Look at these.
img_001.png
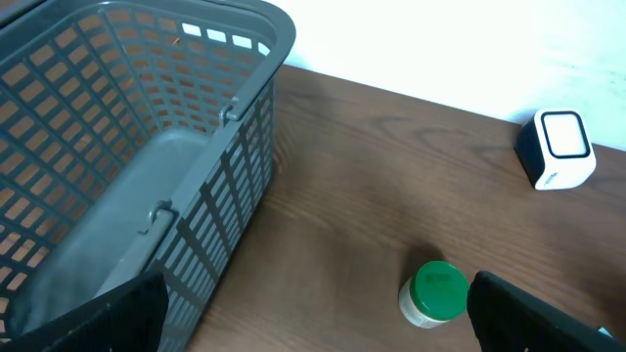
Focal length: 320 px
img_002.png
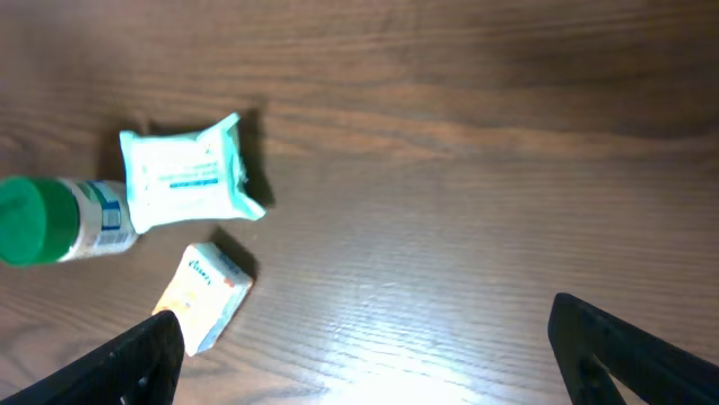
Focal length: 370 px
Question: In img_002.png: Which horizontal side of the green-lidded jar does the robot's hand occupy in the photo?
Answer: Right.

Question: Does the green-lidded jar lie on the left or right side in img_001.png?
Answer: Right.

